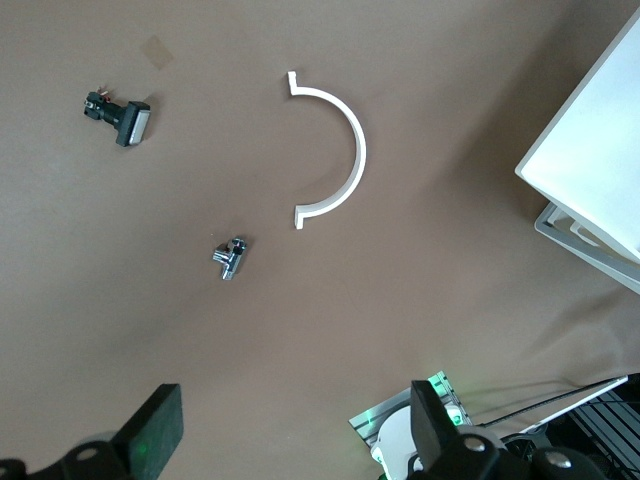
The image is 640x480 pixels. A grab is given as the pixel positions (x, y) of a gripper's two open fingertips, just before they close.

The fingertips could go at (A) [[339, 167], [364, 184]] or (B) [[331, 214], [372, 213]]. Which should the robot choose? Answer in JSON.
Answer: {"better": "A", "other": "misses"}

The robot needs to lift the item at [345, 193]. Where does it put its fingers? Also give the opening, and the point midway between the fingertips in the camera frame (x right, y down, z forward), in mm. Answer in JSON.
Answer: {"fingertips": [[346, 154], [371, 153]], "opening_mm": 32, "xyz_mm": [46, -117, 500]}

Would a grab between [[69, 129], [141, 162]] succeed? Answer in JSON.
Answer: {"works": false, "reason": "misses"}

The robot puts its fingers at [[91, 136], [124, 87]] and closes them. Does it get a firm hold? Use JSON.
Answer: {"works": true}

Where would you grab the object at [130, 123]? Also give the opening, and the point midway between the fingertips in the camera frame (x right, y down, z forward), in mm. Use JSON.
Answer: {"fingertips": [[116, 147], [140, 91]], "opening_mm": 71, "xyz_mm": [-224, -143, 443]}

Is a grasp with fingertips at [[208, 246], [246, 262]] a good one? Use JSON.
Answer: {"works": true}

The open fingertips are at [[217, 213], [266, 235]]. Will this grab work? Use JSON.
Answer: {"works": false, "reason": "misses"}

